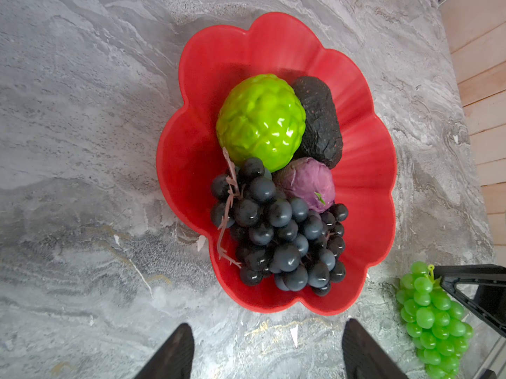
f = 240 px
Query: Looking from the gripper camera, is the red fruit bowl @ (226,54) or the purple-pink wrinkled ball @ (303,179) the one farther from the fingertips?
A) the red fruit bowl B) the purple-pink wrinkled ball
Result: A
Query: If the gripper moves 3 in straight forward, do its fingertips undershoot the position level with the lime-green bumpy ball @ (261,115)?
A) Yes B) No
Result: A
Query: Choose down or up: on screen, which way is the red fruit bowl @ (226,54) from the lime-green bumpy ball @ (261,115)?
A) down B) up
Result: B
